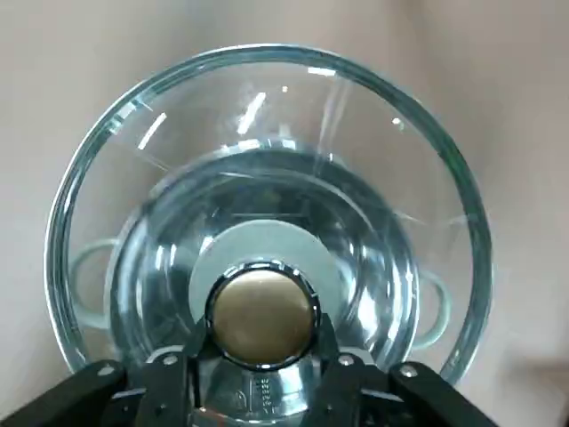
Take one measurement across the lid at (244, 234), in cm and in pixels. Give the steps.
Real span ≈ 23.6 cm
Edge pixels: (45, 277), (475, 186)
Apparent span = √((475 − 45)² + (277 − 186)²) = 440 px
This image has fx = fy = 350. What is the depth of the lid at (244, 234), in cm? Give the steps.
Distance from the camera = focal length × real span / apparent span = 350 × 23.6 / 440 = 18.8 cm
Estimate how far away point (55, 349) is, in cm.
38.0
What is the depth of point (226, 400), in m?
0.162
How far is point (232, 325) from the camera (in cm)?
13.1
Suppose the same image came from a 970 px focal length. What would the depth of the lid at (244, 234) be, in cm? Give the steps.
Distance from the camera = focal length × real span / apparent span = 970 × 23.6 / 440 = 52.0 cm
